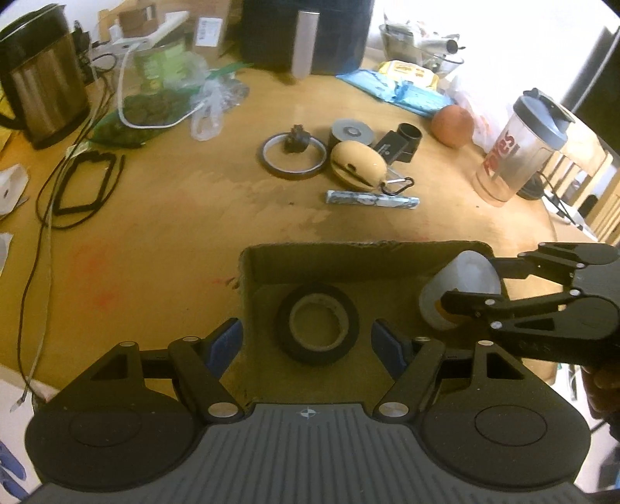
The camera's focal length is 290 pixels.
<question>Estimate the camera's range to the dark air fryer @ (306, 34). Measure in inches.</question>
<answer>14.3 inches.</answer>
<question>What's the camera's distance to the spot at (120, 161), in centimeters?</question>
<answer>32.9 centimeters.</answer>
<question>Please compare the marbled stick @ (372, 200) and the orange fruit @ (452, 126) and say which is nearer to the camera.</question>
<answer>The marbled stick.</answer>
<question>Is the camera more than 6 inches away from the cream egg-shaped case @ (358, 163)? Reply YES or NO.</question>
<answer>YES.</answer>
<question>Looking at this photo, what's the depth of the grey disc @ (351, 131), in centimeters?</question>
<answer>35.0 centimeters.</answer>
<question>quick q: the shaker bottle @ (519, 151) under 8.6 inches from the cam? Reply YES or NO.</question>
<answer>NO.</answer>
